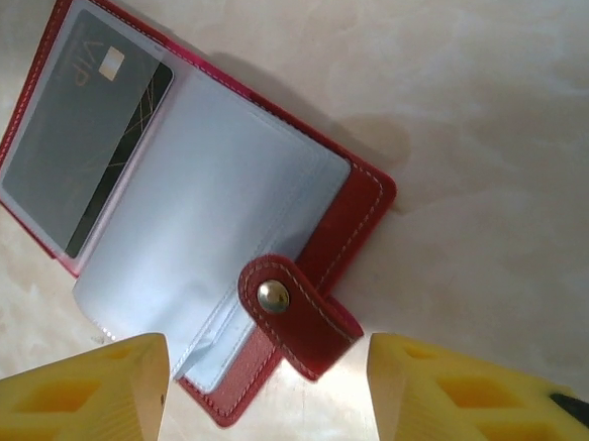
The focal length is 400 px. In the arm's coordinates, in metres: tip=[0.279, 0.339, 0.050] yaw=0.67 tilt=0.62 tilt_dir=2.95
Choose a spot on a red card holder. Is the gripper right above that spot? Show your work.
Red card holder: pixel (304, 329)
Going straight down, the gripper lands at: (298, 328)
Gap right in the picture ≈ 0.002 m
Gap up in the picture ≈ 0.000 m
Picture right, in the arm's axes = (cos(yaw), sin(yaw)) = (cos(0.67), sin(0.67)) = (0.784, 0.621)
Picture up, in the arm's axes = (-sin(yaw), cos(yaw)) = (-0.621, 0.784)
Move = gap right × picture right + gap up × picture up = 0.002 × (0.784, 0.621) + 0.000 × (-0.621, 0.784) = (0.002, 0.001) m
Goal = tip + move = (0.279, 0.339) + (0.002, 0.001) = (0.281, 0.340) m
Distance to move = √(0.002² + 0.001²) = 0.002 m
Lined up (within 0.02 m)? 0.002 < 0.02, so yes
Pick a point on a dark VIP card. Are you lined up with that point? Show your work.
Dark VIP card: pixel (105, 90)
Going straight down, the gripper lands at: (298, 328)
Gap right in the picture ≈ -0.080 m
Gap up in the picture ≈ 0.079 m
Picture right, in the arm's axes = (cos(yaw), sin(yaw)) = (cos(0.67), sin(0.67)) = (0.784, 0.621)
Picture up, in the arm's axes = (-sin(yaw), cos(yaw)) = (-0.621, 0.784)
Move = gap right × picture right + gap up × picture up = -0.080 × (0.784, 0.621) + 0.079 × (-0.621, 0.784) = (-0.112, 0.012) m
Goal = tip + move = (0.279, 0.339) + (-0.112, 0.012) = (0.167, 0.351) m
Distance to move = √((-0.112)² + 0.012²) = 0.113 m
Lined up (within 0.02 m)? 0.113 ≥ 0.02, so no
